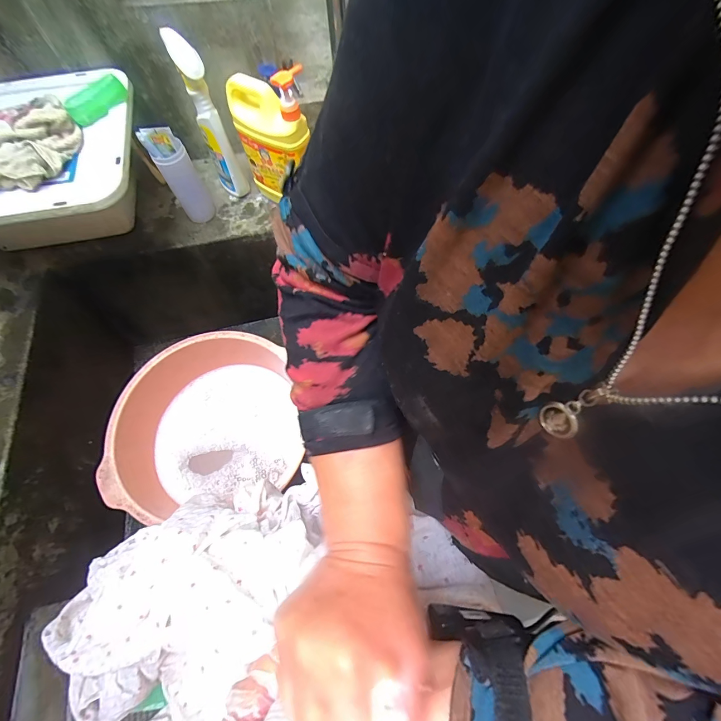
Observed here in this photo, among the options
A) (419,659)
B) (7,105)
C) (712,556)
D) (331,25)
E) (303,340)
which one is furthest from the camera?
(331,25)

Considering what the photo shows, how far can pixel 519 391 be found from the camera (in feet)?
0.53

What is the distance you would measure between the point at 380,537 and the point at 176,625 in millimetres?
241

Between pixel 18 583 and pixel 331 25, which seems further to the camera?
pixel 331 25

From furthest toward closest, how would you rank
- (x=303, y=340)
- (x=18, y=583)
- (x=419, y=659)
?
1. (x=18, y=583)
2. (x=303, y=340)
3. (x=419, y=659)

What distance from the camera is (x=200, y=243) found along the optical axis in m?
0.74

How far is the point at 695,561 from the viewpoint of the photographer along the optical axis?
13.0cm

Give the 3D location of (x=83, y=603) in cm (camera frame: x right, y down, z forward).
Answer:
(-35.4, 31.1, 44.7)

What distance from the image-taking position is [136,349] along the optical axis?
95.3 cm

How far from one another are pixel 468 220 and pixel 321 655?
0.721ft

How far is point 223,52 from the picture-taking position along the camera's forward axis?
2.163 feet

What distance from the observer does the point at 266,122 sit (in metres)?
0.64

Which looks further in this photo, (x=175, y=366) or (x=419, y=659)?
(x=175, y=366)

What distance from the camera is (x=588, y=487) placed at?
0.15m

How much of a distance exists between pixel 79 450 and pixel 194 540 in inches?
20.28

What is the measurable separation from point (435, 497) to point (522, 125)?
11.20 inches

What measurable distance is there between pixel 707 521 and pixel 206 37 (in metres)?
0.92

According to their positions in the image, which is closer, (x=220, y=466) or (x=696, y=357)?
(x=696, y=357)

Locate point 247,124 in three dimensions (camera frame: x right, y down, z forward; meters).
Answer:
(-0.208, -0.433, 0.642)

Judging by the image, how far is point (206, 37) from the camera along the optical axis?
64.1 cm

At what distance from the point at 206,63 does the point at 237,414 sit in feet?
2.19

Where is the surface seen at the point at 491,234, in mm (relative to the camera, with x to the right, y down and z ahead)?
(54, -52, 145)

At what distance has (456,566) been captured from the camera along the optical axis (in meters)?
0.40
